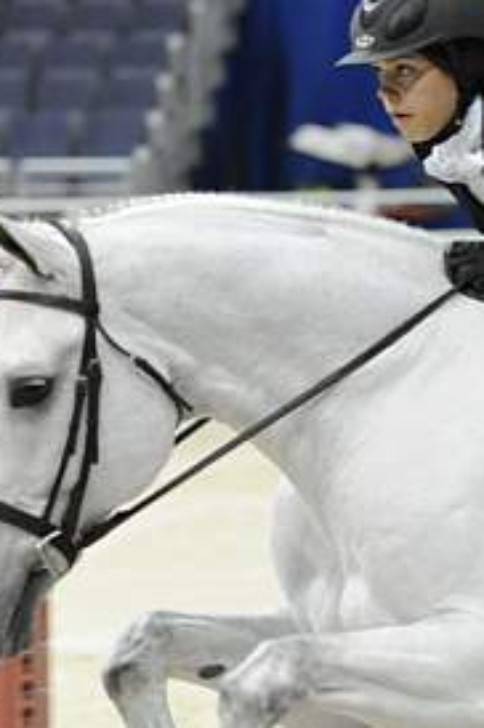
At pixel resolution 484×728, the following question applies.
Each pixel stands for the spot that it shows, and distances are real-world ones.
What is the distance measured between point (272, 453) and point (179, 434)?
0.22 m

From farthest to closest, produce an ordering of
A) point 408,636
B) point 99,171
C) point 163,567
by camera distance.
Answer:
point 99,171 > point 163,567 > point 408,636

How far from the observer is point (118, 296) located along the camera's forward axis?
5884mm

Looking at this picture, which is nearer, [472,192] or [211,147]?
[472,192]

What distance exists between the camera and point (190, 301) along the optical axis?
5.94 m

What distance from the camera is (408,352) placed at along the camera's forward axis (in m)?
5.98

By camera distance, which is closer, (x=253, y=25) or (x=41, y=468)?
(x=41, y=468)

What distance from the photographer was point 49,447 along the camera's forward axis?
5774 mm

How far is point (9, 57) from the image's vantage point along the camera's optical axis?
29.5m

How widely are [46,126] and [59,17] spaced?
128cm

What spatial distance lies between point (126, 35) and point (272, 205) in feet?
78.2

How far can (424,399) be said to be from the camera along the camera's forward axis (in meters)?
5.91

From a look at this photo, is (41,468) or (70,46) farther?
(70,46)

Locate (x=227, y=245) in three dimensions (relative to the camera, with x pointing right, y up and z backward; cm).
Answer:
(-2, 13, -598)

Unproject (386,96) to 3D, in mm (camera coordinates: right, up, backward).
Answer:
(156, 287, -5811)

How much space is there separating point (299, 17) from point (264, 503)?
10.8 metres

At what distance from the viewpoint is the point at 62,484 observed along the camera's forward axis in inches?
228

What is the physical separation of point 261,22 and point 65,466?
2502 cm

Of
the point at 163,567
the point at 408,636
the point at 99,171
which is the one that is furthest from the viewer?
the point at 99,171

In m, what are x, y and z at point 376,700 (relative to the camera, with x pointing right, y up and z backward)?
(0.14, -0.34, -5.49)

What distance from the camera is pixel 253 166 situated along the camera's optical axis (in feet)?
102

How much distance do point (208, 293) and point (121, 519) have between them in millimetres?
266

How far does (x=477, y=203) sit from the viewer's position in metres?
5.86
